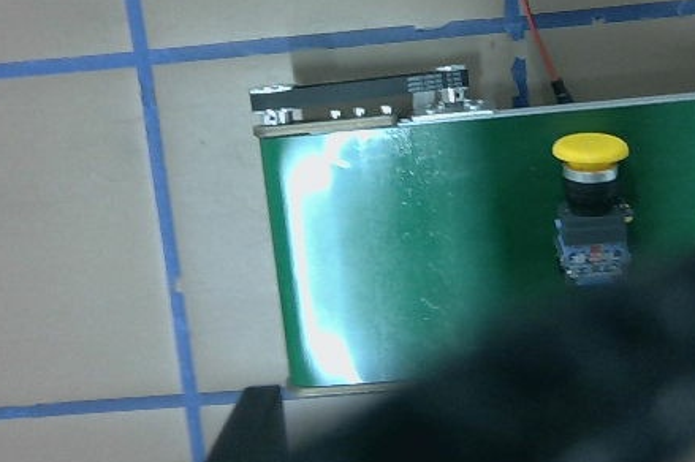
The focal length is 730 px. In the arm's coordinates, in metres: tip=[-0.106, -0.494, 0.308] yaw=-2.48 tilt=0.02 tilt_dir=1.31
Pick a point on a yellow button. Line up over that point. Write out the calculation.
Yellow button: at (588, 151)
Spot straight below the gripper: (476, 179)
Error right in the picture ≈ 0.058 m
Error up in the picture ≈ 0.019 m
Picture right, in the arm's axes = (cos(yaw), sin(yaw)) = (cos(-2.48), sin(-2.48)) = (-0.789, -0.614)
Picture up, in the arm's axes = (-sin(yaw), cos(yaw)) = (0.614, -0.789)
Move = error right × picture right + error up × picture up = 0.058 × (-0.789, -0.614) + 0.019 × (0.614, -0.789) = (-0.034, -0.051) m
Goal = tip + move = (-0.106, -0.494) + (-0.034, -0.051) = (-0.140, -0.545) m
Distance to move = √((-0.034)² + (-0.051)²) = 0.061 m
Lined up to begin with (within 0.02 m)? 0.061 ≥ 0.02, so no
